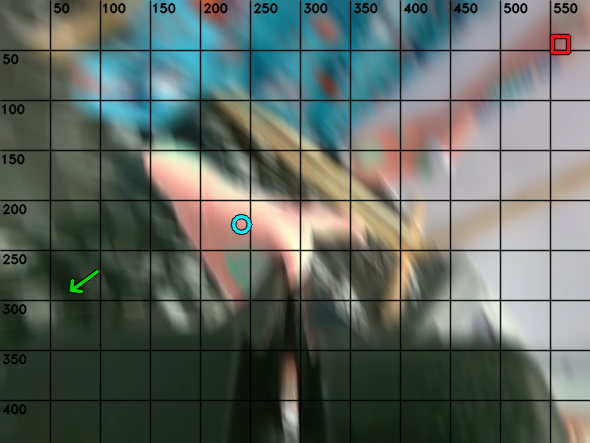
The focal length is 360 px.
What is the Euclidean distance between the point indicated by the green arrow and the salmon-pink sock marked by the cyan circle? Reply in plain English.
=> Straight-line distance, the point indicated by the green arrow to the salmon-pink sock marked by the cyan circle: 31.1 cm.
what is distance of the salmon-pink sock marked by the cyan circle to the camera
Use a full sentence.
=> From the lens, the salmon-pink sock marked by the cyan circle is about 14.1 cm away.
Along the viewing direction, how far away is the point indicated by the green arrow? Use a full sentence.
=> The estimated depth of the point indicated by the green arrow from the camera is 36.3 cm.
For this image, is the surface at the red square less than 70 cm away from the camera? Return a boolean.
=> true
